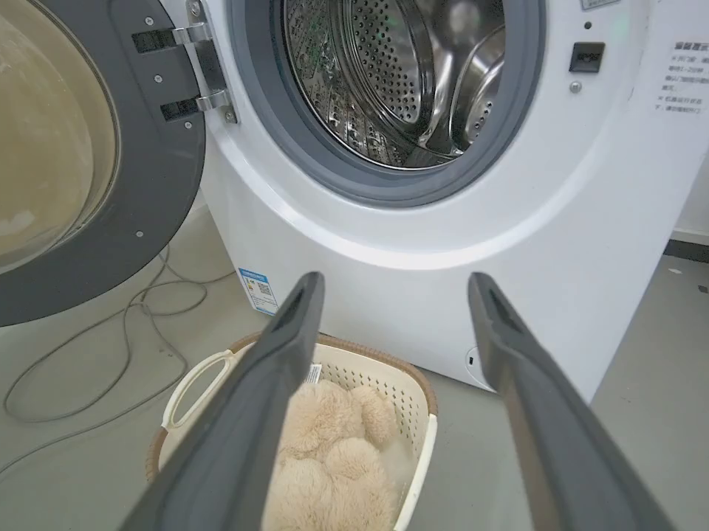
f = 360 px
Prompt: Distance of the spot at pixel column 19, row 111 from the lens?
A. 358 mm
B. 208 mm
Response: A

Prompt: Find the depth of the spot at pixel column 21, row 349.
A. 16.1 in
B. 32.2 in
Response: B

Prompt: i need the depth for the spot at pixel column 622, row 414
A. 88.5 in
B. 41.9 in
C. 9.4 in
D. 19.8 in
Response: D

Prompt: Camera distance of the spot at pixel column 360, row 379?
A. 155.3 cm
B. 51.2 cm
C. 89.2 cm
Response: B

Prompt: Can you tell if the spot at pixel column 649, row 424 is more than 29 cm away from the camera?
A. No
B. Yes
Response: B

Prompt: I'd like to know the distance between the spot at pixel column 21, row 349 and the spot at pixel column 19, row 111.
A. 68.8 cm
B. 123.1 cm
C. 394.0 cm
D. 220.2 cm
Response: A

